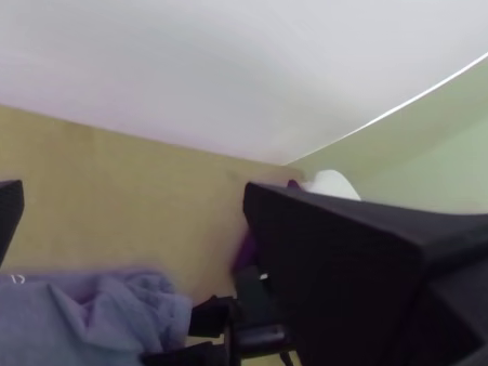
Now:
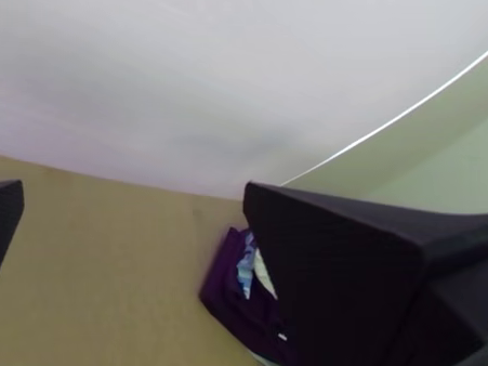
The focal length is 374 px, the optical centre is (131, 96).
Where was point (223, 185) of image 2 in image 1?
[256, 147]
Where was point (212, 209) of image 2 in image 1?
[249, 173]
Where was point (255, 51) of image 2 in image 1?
[297, 1]
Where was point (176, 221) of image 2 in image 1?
[206, 186]
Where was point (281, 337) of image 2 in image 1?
hidden
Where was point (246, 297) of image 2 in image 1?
hidden
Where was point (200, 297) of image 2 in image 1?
[231, 269]
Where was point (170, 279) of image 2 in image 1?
[198, 251]
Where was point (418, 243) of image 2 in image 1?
on the gripper
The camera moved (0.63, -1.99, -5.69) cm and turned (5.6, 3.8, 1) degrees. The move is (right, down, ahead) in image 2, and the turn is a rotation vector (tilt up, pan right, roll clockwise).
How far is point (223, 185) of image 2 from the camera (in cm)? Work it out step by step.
In image 1: (256, 147)
Lens distortion: too large to triangulate
Depth ~ 100.8 cm
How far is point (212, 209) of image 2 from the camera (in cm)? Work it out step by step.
In image 1: (249, 173)
Lens distortion: too large to triangulate
Depth ~ 72.5 cm
